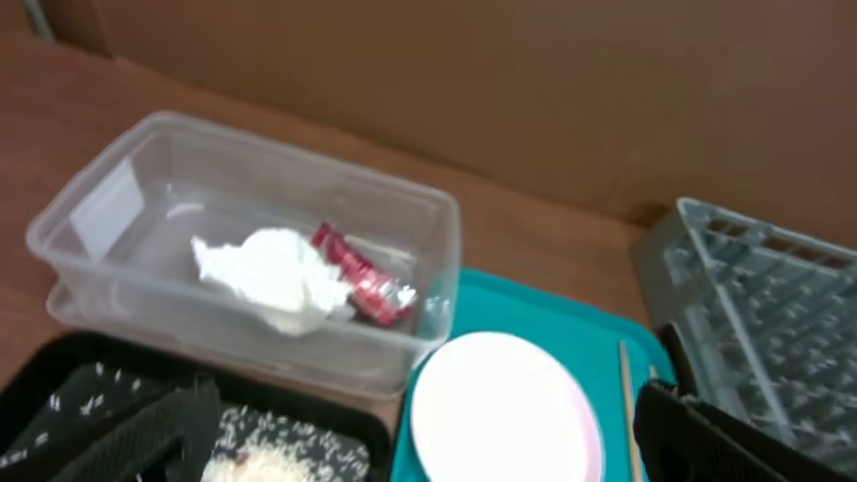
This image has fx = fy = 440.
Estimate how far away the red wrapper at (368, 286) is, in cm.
46.9
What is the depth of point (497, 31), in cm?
52.2
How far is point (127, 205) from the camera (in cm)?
40.2
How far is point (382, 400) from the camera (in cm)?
40.0
